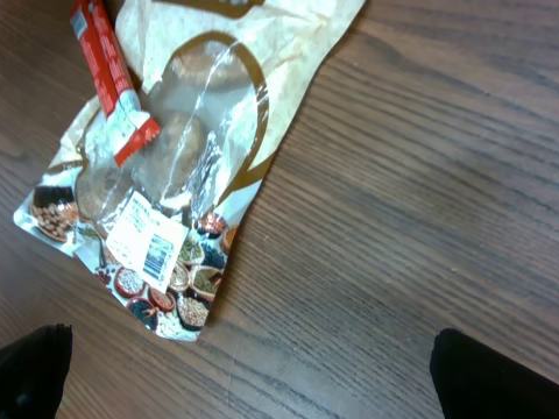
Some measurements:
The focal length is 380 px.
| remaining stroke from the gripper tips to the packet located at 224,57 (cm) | 13 |
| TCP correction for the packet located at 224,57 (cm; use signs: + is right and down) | -1, -6 |
